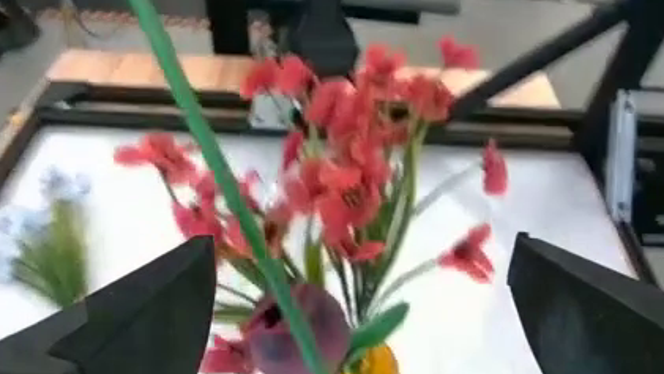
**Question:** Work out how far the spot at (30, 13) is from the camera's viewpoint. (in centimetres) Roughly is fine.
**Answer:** About 236 centimetres.

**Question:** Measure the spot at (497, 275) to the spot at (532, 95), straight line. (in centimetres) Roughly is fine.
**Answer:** About 33 centimetres.

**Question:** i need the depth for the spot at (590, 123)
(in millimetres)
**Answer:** About 651 millimetres.

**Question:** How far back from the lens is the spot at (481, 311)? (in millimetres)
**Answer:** About 522 millimetres.

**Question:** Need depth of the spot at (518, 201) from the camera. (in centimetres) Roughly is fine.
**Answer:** About 62 centimetres.

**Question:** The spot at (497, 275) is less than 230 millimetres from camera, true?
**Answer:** No.

